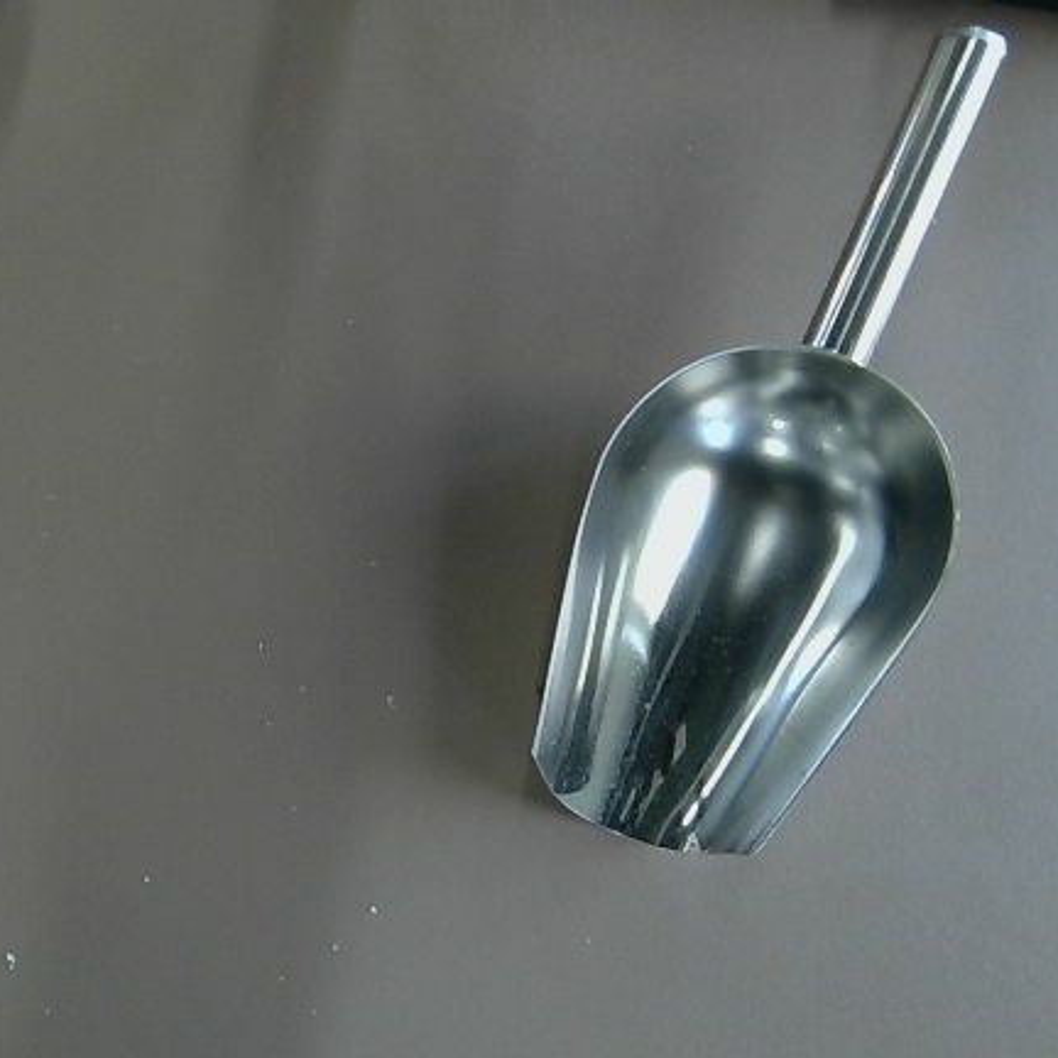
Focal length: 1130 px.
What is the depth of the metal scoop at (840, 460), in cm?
29.7
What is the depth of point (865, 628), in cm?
31.0
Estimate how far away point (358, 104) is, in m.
0.36
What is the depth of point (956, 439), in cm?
34.2
